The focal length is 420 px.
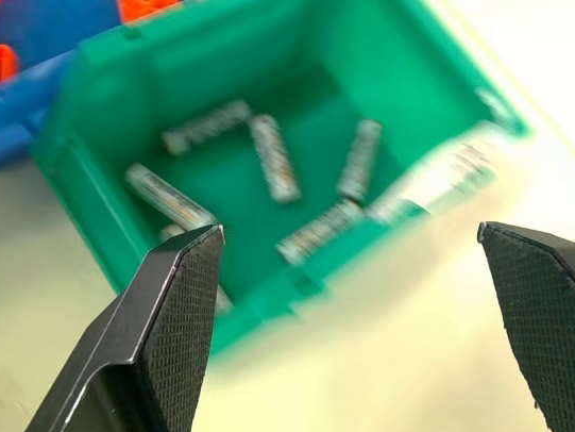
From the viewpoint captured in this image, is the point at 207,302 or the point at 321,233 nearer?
the point at 207,302

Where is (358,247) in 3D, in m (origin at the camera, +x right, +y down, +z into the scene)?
(0.027, 0.012, 0.158)

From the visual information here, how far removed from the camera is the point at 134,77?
0.17 m

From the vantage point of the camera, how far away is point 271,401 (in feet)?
0.63

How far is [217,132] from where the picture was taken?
23.2 centimetres

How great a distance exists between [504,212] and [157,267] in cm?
22.8

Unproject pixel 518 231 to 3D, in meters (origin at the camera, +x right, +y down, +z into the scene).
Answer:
(0.049, 0.003, 0.088)

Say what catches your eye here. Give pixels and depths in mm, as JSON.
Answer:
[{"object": "silver-grey cylindrical batteries", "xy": [274, 158], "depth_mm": 225}]

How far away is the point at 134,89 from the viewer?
0.18m

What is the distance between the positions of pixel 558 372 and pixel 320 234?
0.500 feet

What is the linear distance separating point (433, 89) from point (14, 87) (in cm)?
18.0

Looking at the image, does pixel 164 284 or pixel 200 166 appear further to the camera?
pixel 200 166

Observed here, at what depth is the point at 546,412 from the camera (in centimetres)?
7.5

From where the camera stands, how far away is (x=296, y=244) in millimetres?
217

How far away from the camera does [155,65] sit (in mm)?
173

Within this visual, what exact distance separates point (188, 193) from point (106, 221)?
59 mm

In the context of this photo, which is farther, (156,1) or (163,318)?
(156,1)

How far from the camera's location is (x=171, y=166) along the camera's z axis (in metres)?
0.22
